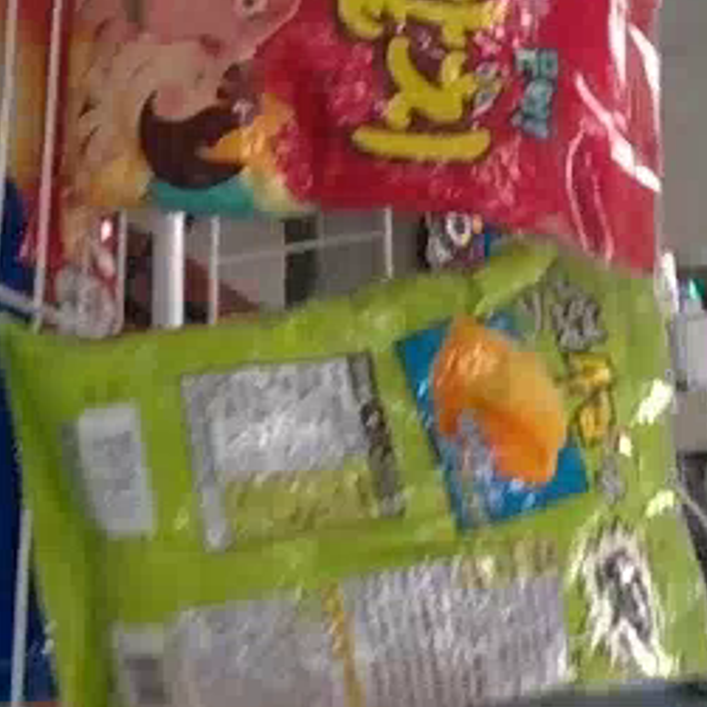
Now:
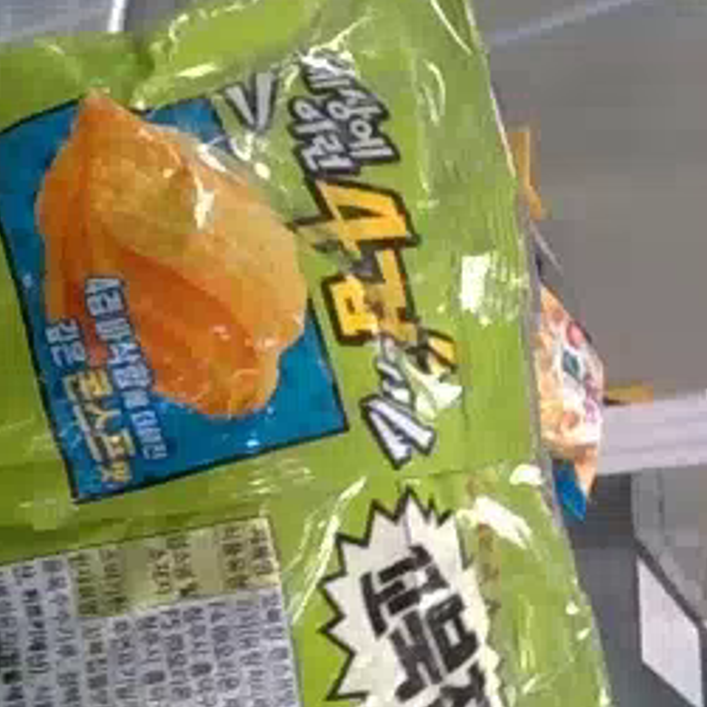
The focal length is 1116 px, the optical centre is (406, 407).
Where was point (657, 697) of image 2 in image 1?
hidden
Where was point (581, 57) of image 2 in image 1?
out of view
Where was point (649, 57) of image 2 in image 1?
out of view
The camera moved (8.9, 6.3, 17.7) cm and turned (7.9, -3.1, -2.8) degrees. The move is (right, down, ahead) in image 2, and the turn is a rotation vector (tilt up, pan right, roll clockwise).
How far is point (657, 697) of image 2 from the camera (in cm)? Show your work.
Match in image 1: hidden, so can't triangulate
Estimated depth ≈ 575.8 cm
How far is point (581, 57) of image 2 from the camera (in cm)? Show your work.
Match in image 1: out of view, so can't triangulate
Estimated depth ≈ 152.0 cm
